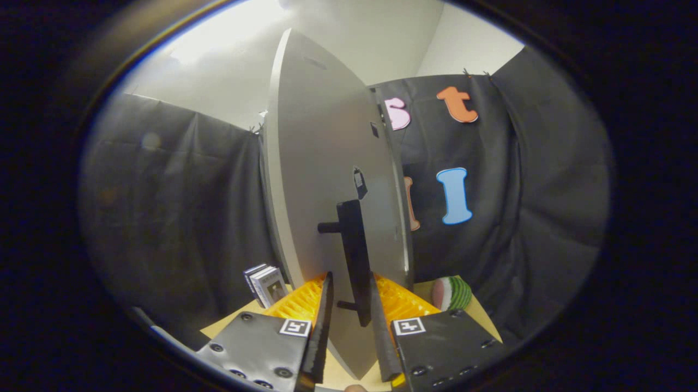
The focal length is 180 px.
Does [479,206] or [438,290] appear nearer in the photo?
[438,290]

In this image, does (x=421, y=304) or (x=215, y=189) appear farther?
(x=215, y=189)

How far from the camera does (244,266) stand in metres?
0.817

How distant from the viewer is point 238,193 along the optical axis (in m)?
0.886

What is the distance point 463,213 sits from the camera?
2.347 feet

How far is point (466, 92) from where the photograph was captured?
599 millimetres

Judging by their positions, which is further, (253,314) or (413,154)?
(413,154)

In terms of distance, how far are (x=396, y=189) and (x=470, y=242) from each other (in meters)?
0.625

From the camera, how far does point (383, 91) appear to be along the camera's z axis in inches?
30.78

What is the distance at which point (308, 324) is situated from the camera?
64 mm

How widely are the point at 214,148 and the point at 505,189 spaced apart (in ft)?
4.853

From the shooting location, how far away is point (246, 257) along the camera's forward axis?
0.853 metres

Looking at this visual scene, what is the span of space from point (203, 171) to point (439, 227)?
121.9 cm

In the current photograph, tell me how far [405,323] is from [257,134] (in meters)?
1.354

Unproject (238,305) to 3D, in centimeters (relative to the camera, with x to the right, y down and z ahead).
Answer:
(-65.0, 66.0, 68.1)

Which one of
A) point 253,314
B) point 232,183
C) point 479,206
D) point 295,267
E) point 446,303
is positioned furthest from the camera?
point 232,183

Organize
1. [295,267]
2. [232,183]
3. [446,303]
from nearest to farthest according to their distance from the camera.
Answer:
[295,267]
[446,303]
[232,183]

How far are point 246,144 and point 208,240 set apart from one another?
719mm

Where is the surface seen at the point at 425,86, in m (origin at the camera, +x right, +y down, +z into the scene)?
(0.377, -0.708, 0.689)

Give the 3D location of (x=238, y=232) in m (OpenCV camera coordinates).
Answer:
(-0.648, 0.192, 0.847)

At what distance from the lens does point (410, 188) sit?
80.6 centimetres

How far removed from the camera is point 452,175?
0.715 metres

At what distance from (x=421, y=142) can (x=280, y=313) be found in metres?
0.862
